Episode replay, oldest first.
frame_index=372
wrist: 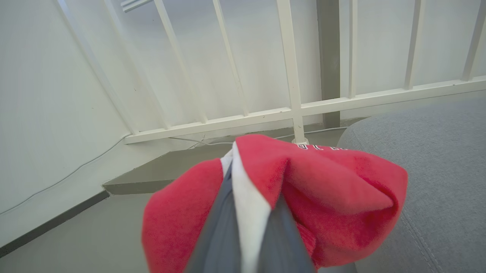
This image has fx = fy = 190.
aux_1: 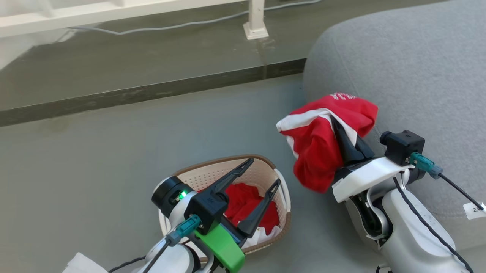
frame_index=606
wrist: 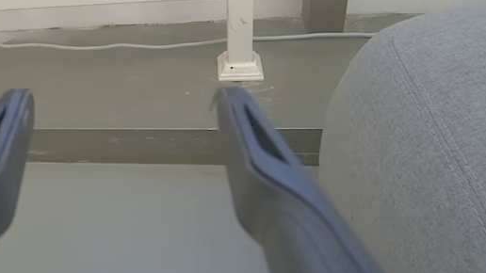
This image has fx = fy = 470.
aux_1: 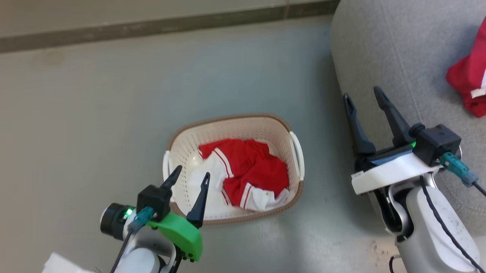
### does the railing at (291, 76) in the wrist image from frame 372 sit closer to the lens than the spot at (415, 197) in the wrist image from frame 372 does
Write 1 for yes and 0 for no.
0

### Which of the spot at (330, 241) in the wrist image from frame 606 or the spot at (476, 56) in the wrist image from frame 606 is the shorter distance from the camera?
The spot at (330, 241) in the wrist image from frame 606.

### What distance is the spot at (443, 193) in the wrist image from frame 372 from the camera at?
Approx. 216 mm.

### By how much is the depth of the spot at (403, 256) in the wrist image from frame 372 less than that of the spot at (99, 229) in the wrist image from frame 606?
431 mm.

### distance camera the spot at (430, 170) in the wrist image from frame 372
Approx. 248 mm.

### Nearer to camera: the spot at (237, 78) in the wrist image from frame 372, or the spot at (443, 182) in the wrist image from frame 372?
The spot at (443, 182) in the wrist image from frame 372.

